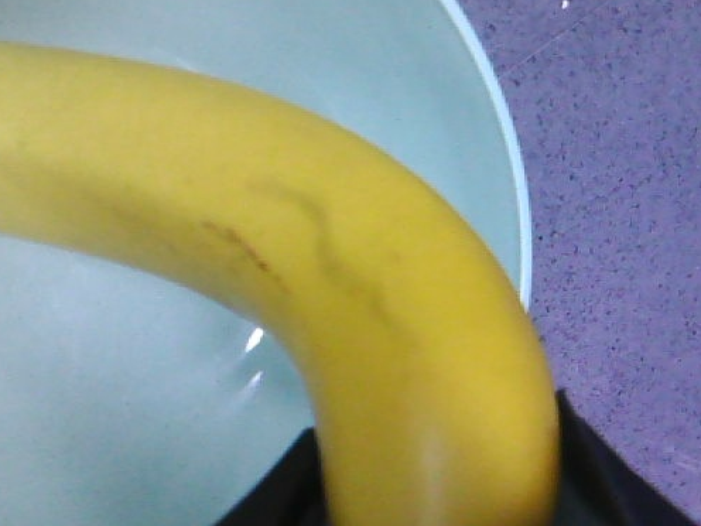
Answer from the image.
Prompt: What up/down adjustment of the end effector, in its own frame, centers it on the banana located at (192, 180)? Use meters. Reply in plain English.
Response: The gripper's vertical error to the banana located at (192, 180), expressed in its own frame, is 0.048 m up.

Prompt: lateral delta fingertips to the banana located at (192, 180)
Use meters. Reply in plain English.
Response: Relative to the jaws, the side-to-side position of the banana located at (192, 180) is 0.040 m left.

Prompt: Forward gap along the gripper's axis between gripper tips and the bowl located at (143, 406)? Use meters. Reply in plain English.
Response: Along where the gripper points, the separation between its tips and the bowl located at (143, 406) is 0.095 m.

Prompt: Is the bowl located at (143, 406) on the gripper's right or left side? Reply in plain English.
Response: To line up with the bowl located at (143, 406), the gripper must shift left.

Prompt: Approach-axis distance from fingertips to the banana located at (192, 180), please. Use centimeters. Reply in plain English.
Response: In the pointing direction, the distance still to close between the jaws and the banana located at (192, 180) is 0.9 cm.

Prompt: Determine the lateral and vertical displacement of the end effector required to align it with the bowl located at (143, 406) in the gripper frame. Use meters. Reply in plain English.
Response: To line the gripper up with the bowl located at (143, 406) in its own frame, it should move 0.095 m left and 0.043 m down.

